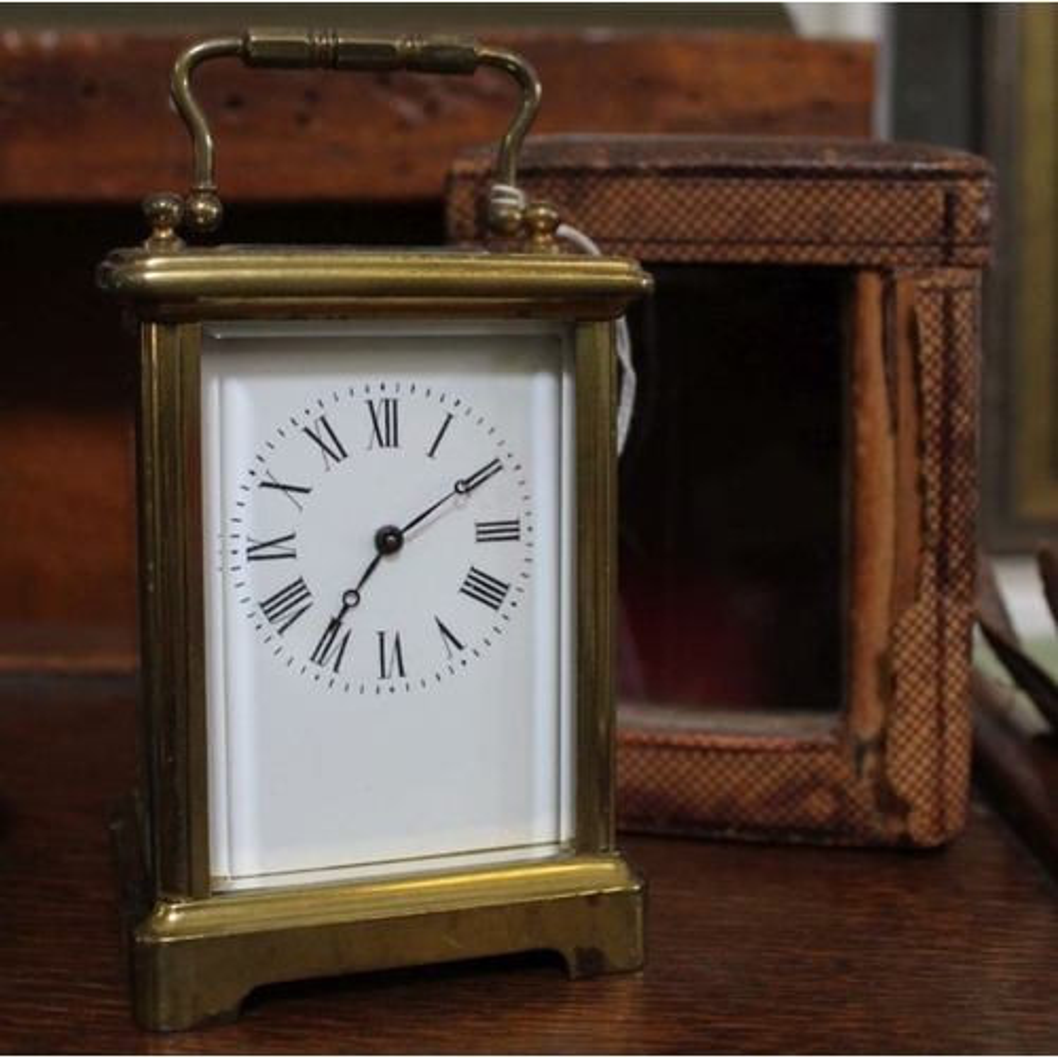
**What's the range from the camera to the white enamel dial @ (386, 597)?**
Approx. 413 millimetres

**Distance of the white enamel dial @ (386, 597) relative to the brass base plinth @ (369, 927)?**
Approx. 52 millimetres

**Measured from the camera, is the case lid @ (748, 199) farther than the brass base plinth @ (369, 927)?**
Yes

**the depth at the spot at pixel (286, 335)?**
Approx. 403 millimetres

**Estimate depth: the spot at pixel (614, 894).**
Approx. 419 millimetres

